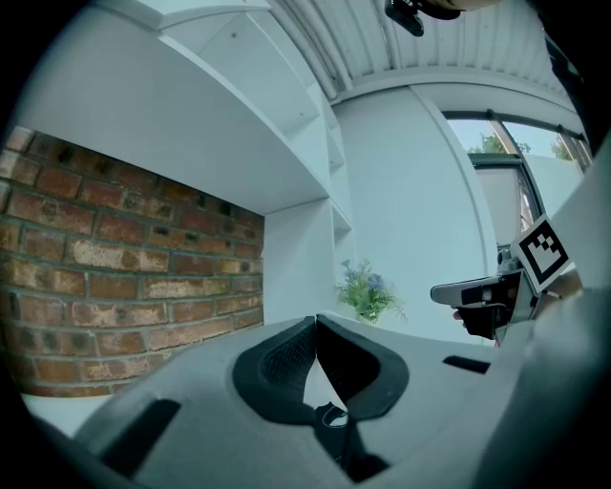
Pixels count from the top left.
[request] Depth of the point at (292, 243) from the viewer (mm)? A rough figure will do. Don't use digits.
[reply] three hundred eighty-four millimetres
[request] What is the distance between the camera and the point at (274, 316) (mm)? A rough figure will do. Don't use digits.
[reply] three hundred seventy-eight millimetres
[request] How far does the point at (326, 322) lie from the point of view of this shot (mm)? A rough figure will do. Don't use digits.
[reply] ninety-four millimetres
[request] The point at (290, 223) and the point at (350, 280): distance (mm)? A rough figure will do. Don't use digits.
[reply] two hundred twenty-one millimetres
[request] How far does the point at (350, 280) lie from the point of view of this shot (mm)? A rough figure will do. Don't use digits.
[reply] three hundred forty millimetres
